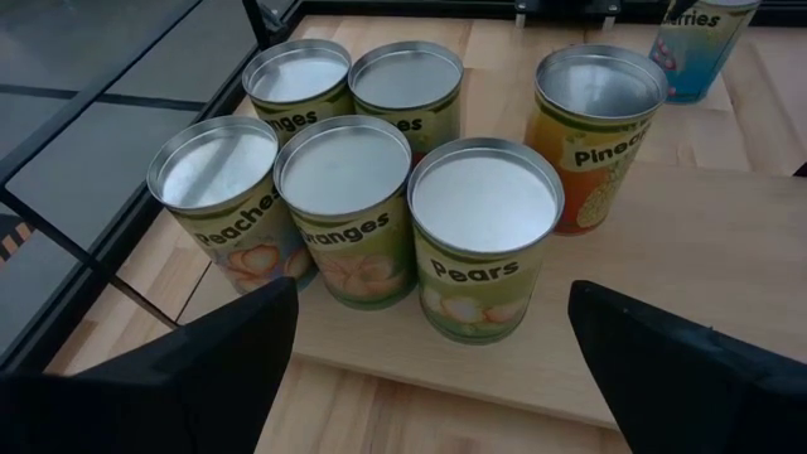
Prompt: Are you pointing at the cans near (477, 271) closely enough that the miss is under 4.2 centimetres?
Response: yep

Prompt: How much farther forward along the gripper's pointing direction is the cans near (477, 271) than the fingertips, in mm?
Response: 64

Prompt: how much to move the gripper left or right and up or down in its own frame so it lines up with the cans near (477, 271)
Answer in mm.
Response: right: 20, then down: 21

